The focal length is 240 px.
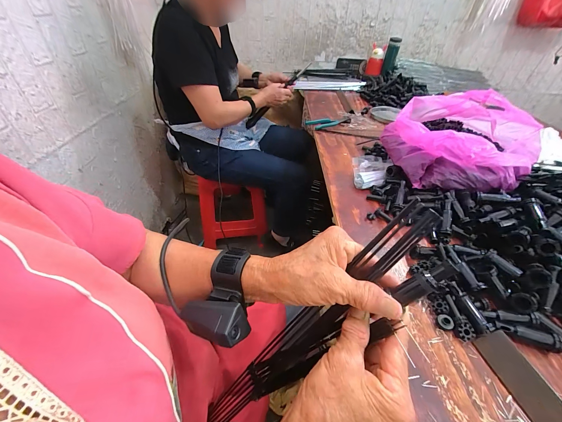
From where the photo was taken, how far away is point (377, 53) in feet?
3.97

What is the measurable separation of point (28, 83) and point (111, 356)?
827 millimetres

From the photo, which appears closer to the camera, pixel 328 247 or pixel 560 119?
pixel 328 247

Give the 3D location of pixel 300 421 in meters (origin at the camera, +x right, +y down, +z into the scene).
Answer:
(0.015, 0.162, 0.186)

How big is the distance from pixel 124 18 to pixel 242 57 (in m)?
0.56

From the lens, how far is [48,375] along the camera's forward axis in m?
0.15

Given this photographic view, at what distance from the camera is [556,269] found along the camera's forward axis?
32.4 cm

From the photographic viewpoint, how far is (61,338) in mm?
152

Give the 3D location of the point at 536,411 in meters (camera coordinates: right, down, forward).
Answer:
(0.262, 0.206, 0.247)

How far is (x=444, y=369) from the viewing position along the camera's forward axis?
0.28m

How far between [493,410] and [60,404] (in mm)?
386

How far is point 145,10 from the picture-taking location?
1.10 m

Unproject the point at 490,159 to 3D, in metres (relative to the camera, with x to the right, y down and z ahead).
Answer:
(0.364, -0.090, 0.419)

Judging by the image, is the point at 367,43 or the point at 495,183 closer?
the point at 495,183

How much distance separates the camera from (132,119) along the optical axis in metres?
1.07

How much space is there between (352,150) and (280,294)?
0.56 m

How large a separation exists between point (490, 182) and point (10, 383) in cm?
63.9

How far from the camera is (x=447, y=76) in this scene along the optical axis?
3.889ft

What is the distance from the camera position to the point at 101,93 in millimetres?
890

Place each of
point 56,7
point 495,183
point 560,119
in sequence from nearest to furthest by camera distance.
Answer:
point 495,183 < point 56,7 < point 560,119

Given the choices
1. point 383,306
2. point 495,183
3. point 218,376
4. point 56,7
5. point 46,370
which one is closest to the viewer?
point 46,370

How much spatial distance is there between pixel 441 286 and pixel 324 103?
32.26 inches

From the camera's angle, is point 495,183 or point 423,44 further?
point 423,44
